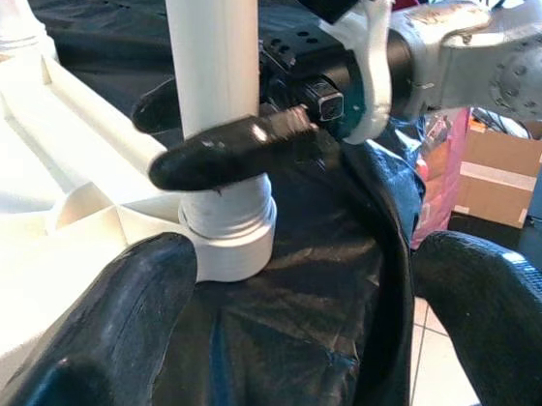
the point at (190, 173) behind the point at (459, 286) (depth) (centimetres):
7
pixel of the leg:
(211, 50)
